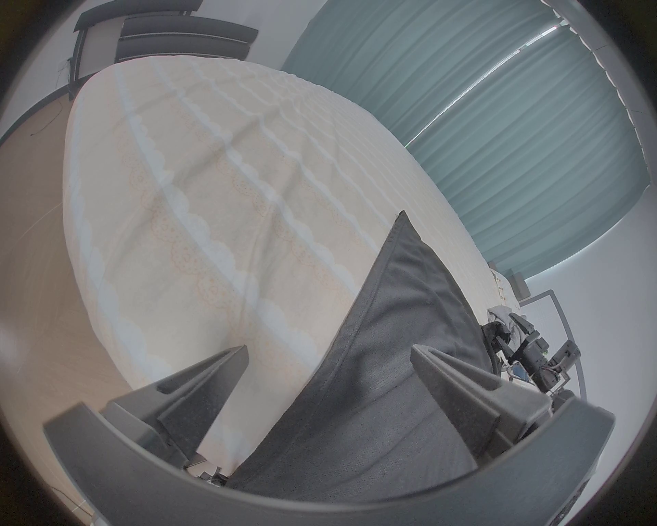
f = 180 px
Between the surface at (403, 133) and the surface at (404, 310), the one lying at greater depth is the surface at (403, 133).
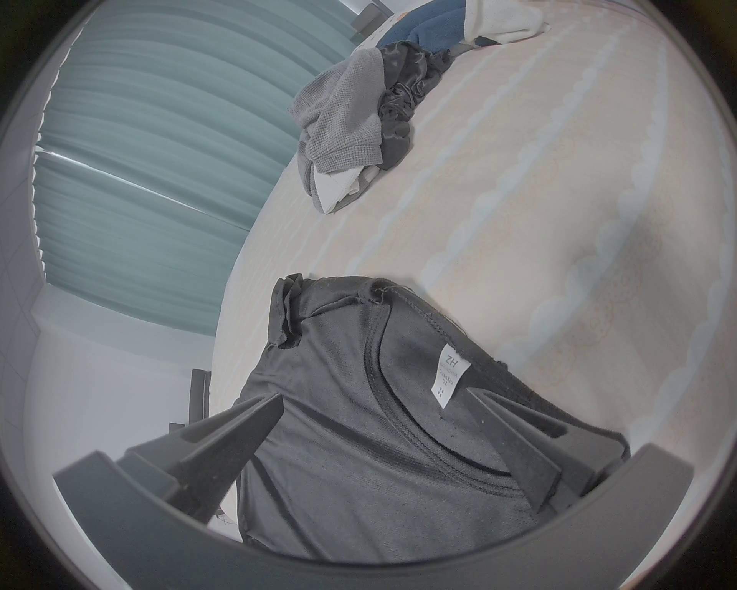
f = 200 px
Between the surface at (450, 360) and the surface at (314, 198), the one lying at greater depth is the surface at (314, 198).
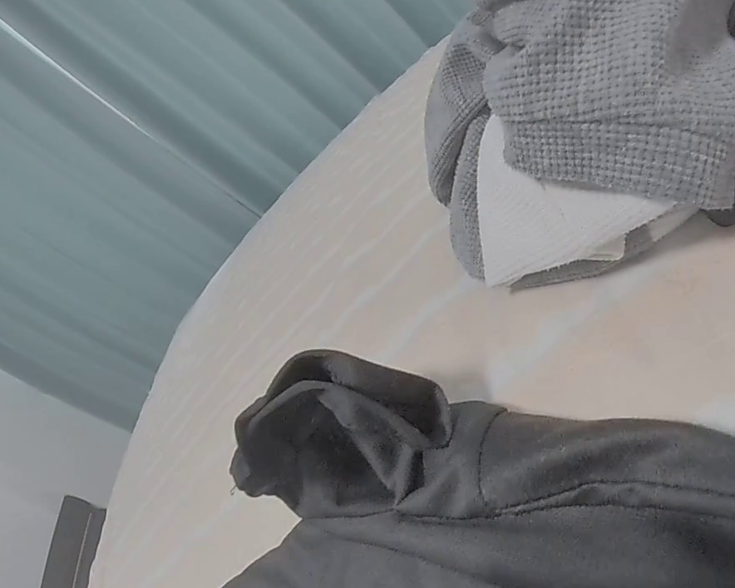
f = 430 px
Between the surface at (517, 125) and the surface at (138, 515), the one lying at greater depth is the surface at (138, 515).
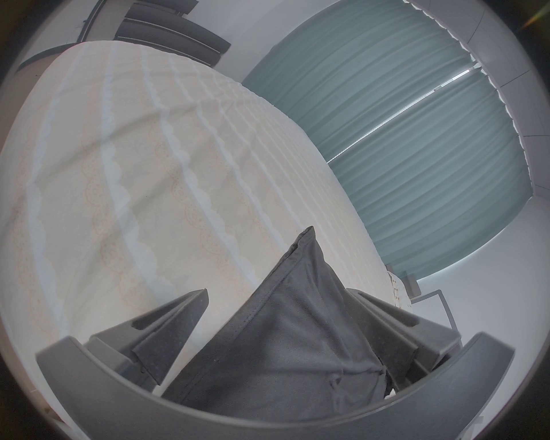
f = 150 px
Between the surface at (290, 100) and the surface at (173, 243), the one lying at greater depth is the surface at (290, 100).
